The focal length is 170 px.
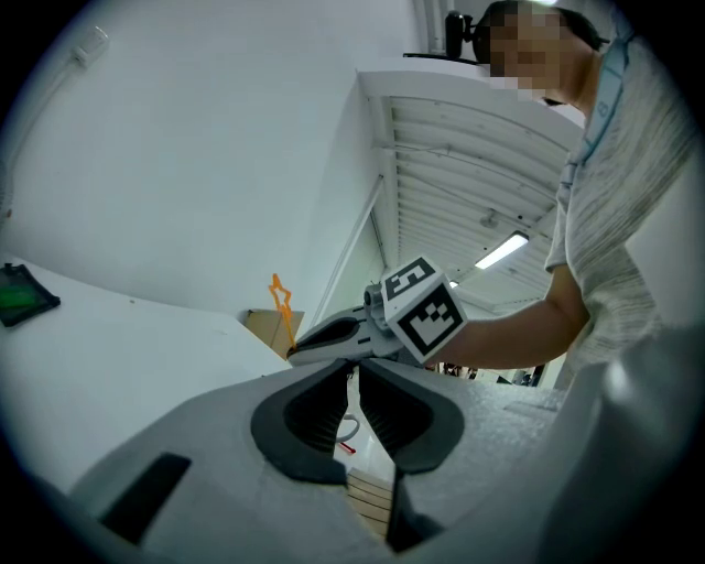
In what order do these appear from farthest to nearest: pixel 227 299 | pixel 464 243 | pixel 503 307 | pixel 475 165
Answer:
1. pixel 503 307
2. pixel 464 243
3. pixel 475 165
4. pixel 227 299

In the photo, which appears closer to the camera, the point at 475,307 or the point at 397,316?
the point at 397,316

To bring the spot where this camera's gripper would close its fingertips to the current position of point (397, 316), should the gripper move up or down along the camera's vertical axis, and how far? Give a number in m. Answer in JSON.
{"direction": "up", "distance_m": 0.023}

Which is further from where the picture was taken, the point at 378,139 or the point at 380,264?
the point at 380,264

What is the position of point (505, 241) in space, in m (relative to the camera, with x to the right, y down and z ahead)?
(1.860, -0.460, 1.591)

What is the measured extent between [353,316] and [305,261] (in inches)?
40.30

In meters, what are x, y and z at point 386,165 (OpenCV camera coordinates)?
(0.364, -1.252, 1.606)

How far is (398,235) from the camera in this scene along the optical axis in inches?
135.85

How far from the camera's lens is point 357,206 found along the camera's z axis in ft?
5.220

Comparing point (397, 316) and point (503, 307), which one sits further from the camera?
point (503, 307)

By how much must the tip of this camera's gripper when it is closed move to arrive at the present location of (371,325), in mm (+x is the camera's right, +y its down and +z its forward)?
(12, -3, 65)

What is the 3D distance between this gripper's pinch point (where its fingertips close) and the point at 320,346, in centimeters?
8.0

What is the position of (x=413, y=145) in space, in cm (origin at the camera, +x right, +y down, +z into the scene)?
(63.3, -139.8, 140.8)

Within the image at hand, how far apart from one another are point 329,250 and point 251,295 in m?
0.781

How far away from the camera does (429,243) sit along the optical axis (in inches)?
125.93

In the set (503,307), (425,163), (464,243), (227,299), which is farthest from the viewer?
(503,307)

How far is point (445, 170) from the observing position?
151.3 centimetres

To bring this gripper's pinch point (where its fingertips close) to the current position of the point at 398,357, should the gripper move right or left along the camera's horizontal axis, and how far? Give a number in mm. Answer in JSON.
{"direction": "right", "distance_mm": 34}

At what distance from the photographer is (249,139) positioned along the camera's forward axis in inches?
18.47

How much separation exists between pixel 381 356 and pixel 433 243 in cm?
347.2

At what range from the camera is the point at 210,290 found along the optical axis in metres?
0.577

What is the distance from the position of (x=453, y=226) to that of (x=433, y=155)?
1.256m

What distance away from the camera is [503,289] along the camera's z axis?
125.74 inches

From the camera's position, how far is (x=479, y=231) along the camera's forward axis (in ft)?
6.892

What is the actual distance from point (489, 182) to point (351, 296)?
109.48 inches

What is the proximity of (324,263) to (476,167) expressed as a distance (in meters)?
1.819

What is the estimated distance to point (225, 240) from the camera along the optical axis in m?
0.572
